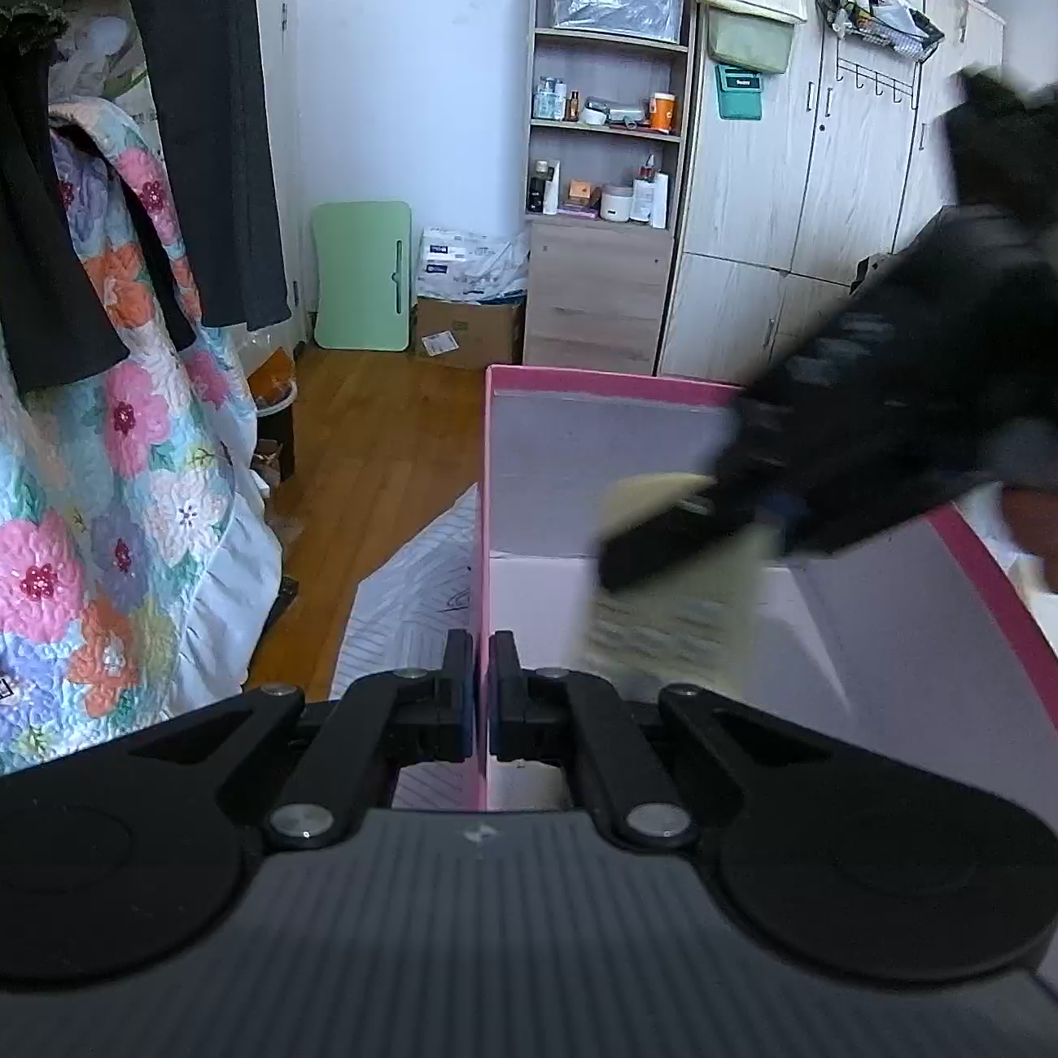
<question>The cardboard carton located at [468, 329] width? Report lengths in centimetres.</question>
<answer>23.6 centimetres</answer>
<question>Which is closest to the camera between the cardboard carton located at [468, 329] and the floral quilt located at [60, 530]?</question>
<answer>the floral quilt</answer>
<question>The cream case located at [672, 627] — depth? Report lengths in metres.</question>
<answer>0.154 metres</answer>
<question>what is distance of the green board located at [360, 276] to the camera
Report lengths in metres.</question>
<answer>2.183 metres</answer>
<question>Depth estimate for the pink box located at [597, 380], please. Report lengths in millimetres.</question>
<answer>252 millimetres</answer>
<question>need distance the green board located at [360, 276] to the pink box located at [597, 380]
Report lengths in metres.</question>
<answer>2.154 metres</answer>
